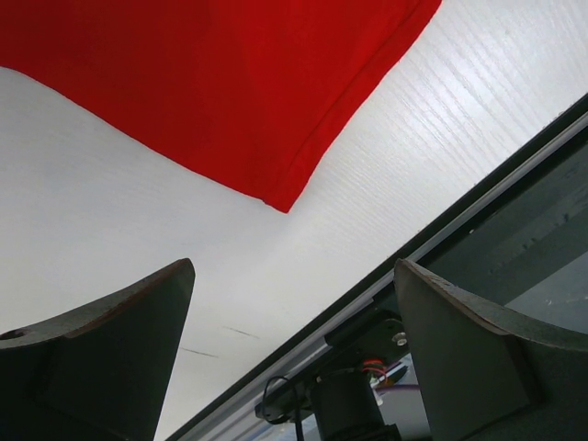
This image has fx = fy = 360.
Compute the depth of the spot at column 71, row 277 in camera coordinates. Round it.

The spot at column 71, row 277 sits about 23 cm away.

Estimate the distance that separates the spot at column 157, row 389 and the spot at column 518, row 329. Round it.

Roughly 10 cm in a straight line.

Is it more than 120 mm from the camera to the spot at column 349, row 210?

yes

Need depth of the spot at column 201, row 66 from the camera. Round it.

Close to 16 cm.

